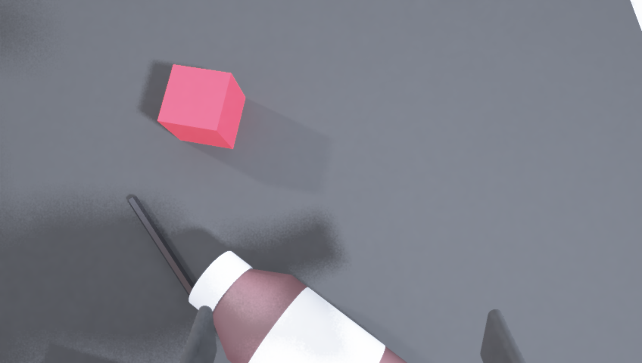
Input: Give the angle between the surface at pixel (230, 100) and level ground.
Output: 90 degrees.
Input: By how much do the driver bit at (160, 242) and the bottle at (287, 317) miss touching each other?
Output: 1 cm.
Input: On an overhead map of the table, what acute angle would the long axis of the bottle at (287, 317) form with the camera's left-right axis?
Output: 36 degrees.
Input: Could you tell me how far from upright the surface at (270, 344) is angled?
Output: 84 degrees.
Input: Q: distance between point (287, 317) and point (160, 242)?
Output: 9 cm.
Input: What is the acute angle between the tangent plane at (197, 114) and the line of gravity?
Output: 90 degrees.
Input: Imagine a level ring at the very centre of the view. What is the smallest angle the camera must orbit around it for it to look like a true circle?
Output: 14 degrees.
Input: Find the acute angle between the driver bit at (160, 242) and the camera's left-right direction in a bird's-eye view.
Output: 53 degrees.
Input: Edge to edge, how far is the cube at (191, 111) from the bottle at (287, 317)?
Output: 6 cm.
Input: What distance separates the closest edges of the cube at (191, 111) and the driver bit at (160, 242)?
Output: 4 cm.
